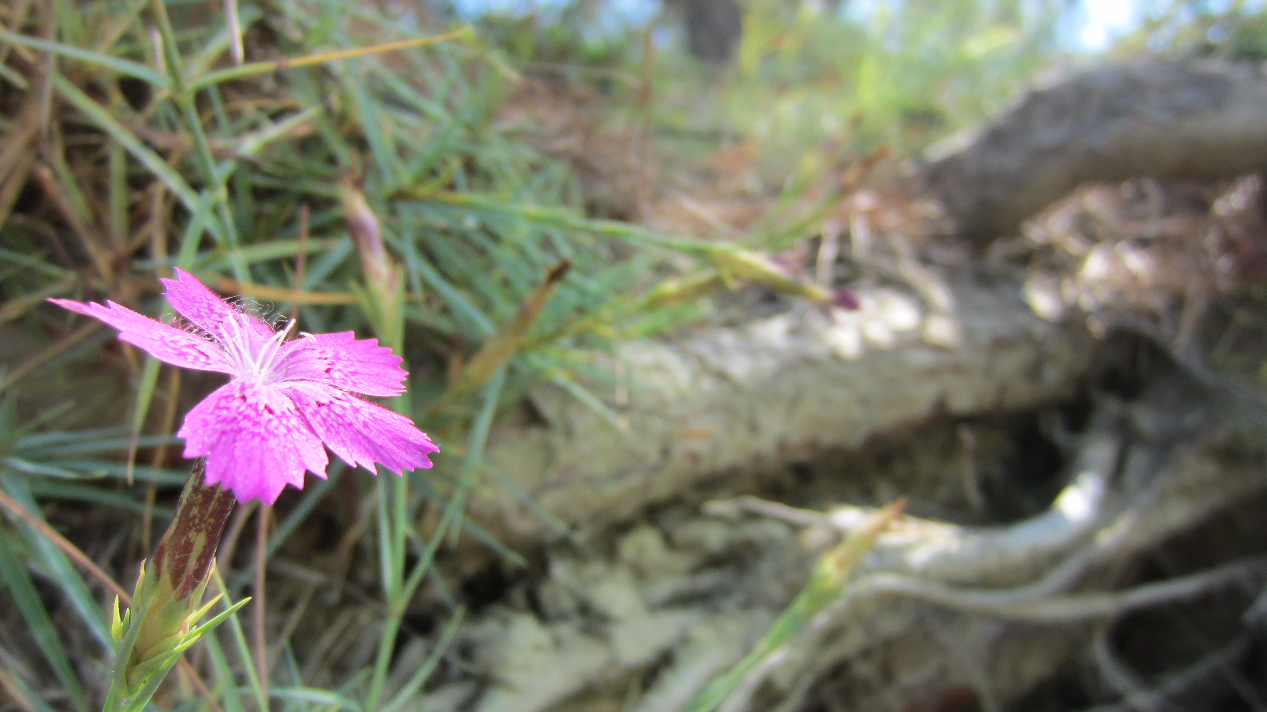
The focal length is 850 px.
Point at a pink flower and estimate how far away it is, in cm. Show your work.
Position in the image: (274, 392)
Edges: (50, 301), (430, 464)
Size in pixels = sqrt((430 - 50)^2 + (464 - 301)^2) = 413 px
Real size ≈ 2.8 cm
Depth = focal length * real size / size in pixels = 850 * 2.8 / 413 = 5.8 cm
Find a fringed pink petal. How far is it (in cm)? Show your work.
Position in the image: (155, 336)
Edges: (50, 299), (232, 369)
Size in pixels = sqrt((232 - 50)^2 + (369 - 299)^2) = 195 px
Real size ≈ 1.3 cm
Depth = focal length * real size / size in pixels = 850 * 1.3 / 195 = 5.7 cm
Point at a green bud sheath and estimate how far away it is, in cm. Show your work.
Position in the image: (175, 577)
Edges: (132, 691), (203, 463)
Size in pixels = sqrt((203 - 132)^2 + (691 - 463)^2) = 239 px
Real size ≈ 1.6 cm
Depth = focal length * real size / size in pixels = 850 * 1.6 / 239 = 5.7 cm
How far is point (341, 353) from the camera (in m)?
0.065
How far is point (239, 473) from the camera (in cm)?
5.2
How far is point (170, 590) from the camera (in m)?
0.058
